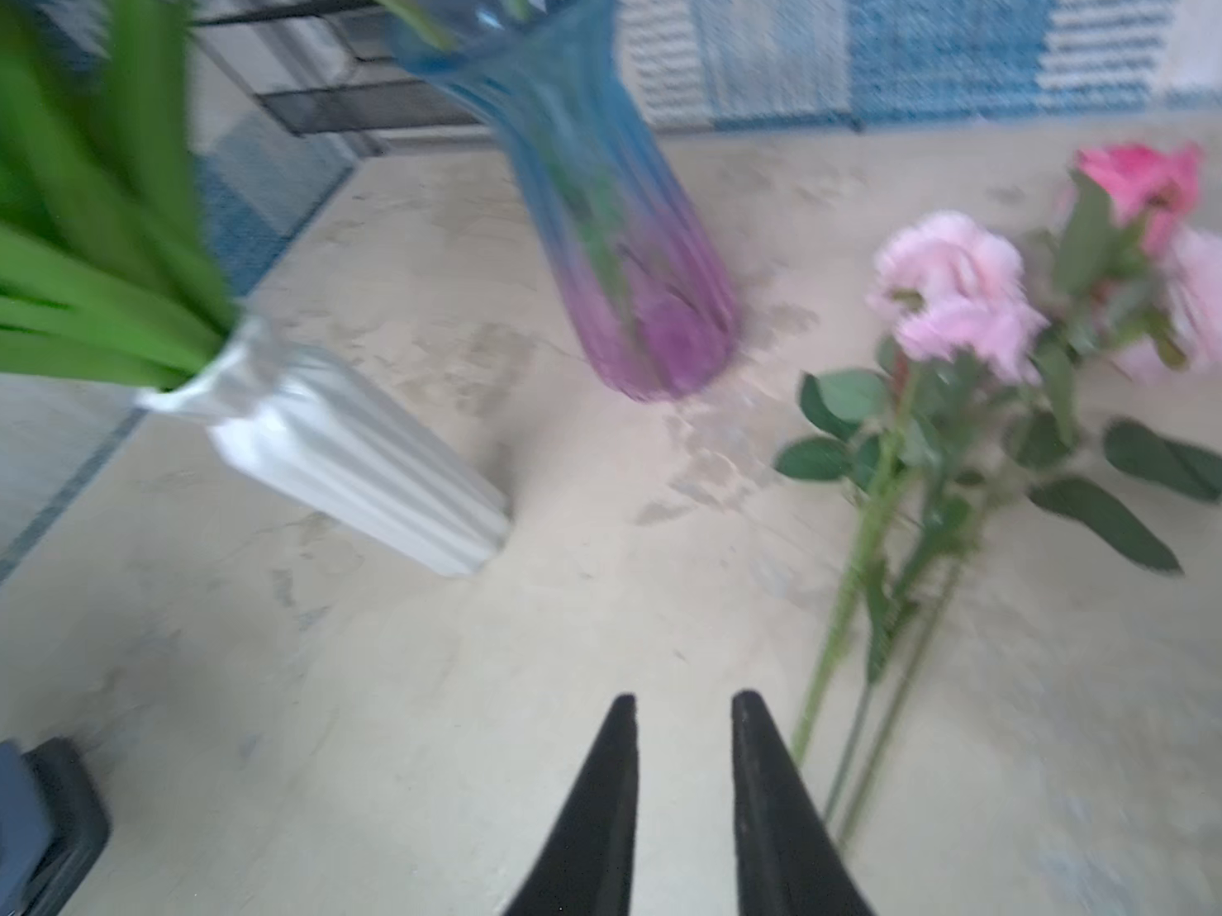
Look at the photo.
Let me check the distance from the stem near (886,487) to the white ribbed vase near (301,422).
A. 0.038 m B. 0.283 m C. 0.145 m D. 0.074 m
B
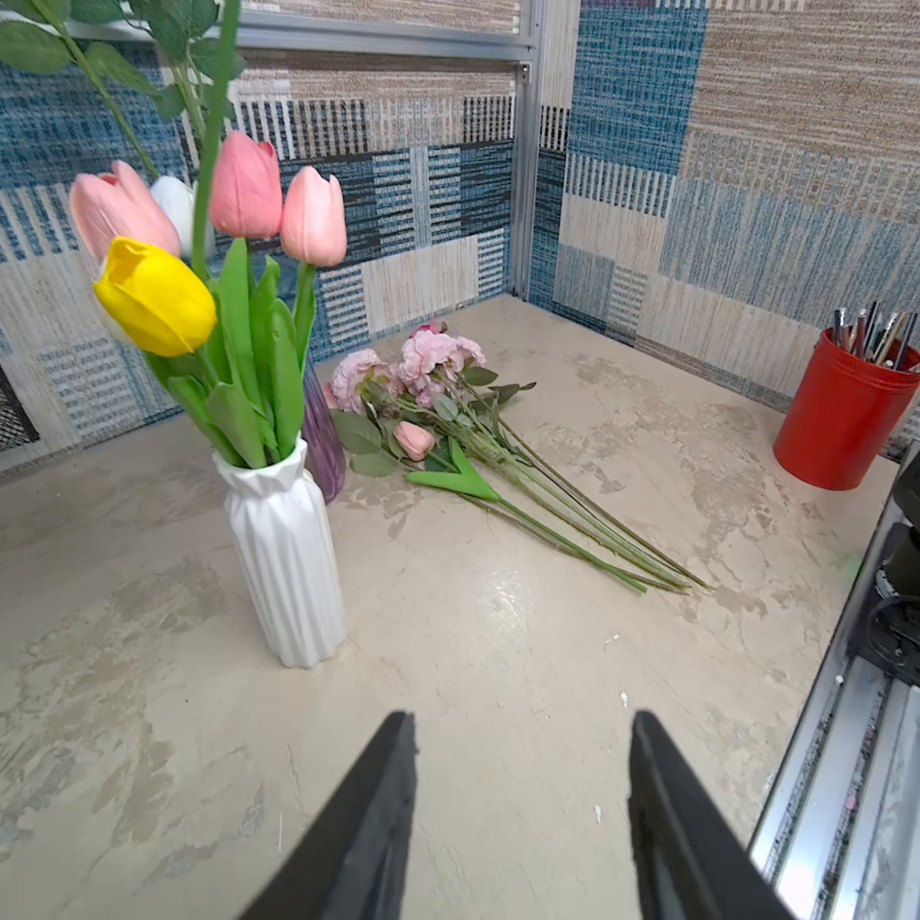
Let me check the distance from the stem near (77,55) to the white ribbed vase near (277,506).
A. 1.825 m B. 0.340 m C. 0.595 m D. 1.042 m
B
